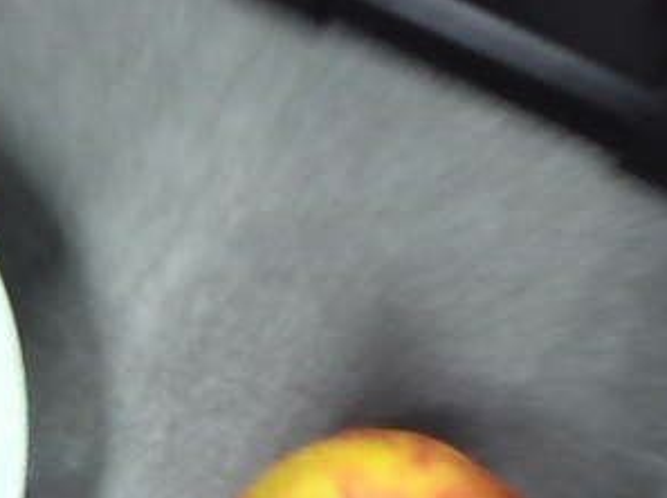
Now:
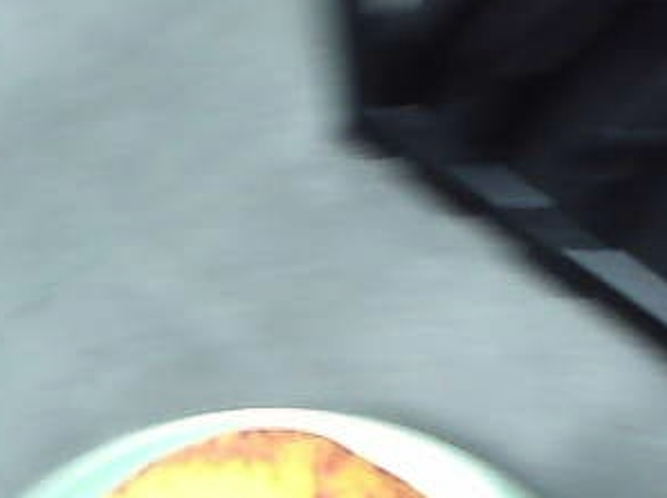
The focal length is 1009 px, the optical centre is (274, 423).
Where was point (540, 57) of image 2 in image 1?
out of view
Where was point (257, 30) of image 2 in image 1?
out of view
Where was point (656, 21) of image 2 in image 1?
out of view
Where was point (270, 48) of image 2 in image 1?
out of view
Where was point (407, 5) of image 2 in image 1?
out of view
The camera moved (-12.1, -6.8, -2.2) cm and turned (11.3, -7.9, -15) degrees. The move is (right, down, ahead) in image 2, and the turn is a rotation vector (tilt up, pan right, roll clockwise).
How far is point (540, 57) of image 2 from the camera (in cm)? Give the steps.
Same point in image 1: out of view, so can't triangulate
Depth ≈ 30.7 cm
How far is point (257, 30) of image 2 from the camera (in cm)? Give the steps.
Same point in image 1: out of view, so can't triangulate
Depth ≈ 36.2 cm
